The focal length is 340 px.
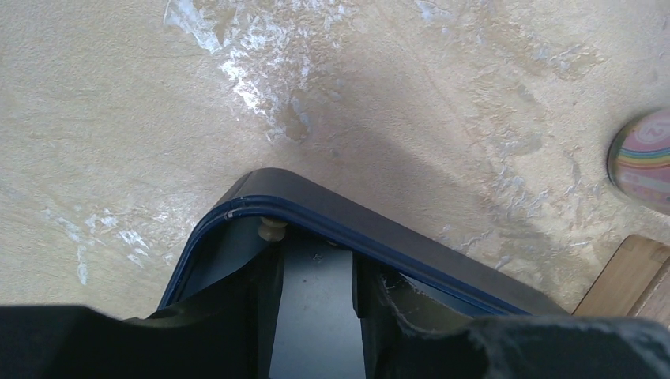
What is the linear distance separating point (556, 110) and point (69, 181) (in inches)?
8.44

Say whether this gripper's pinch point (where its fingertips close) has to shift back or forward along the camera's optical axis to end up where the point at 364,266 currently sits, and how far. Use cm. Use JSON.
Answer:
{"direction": "back", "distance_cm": 3.3}

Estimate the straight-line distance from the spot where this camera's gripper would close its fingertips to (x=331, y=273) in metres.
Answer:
0.019

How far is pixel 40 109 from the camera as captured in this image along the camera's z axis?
13.0cm

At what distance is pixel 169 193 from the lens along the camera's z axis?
0.143 metres

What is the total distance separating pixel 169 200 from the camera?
14.4 centimetres

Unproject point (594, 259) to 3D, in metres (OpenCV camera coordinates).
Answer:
(0.134, 0.035, 0.177)

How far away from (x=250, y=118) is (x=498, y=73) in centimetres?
11.0

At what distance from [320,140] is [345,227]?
5.2 cm

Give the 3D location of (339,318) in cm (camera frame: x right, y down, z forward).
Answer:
(0.0, 6.3, 16.9)

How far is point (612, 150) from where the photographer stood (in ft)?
0.527

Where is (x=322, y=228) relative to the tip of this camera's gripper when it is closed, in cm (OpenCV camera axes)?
(0.2, -1.4, -4.4)

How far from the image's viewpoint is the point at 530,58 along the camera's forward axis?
14.9cm

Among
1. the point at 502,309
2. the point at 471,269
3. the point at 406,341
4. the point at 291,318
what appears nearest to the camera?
the point at 406,341

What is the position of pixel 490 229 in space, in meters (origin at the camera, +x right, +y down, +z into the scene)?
(0.074, 0.018, 0.166)

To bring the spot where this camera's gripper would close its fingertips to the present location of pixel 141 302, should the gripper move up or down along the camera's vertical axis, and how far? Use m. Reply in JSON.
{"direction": "down", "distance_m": 0.025}

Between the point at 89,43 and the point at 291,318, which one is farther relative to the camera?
the point at 291,318

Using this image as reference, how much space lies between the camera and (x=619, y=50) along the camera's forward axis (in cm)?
15.3

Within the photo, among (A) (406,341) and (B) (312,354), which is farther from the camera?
(B) (312,354)

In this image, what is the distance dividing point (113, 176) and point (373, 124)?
11.1 cm

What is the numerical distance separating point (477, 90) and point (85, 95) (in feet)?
0.530

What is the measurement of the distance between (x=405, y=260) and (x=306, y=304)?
0.241 ft

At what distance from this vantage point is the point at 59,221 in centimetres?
14.0

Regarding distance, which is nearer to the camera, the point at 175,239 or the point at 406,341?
the point at 406,341

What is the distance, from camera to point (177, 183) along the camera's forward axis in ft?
0.468

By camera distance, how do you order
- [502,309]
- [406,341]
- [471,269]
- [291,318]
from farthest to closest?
[291,318], [471,269], [502,309], [406,341]

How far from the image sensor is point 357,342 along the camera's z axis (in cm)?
17.4
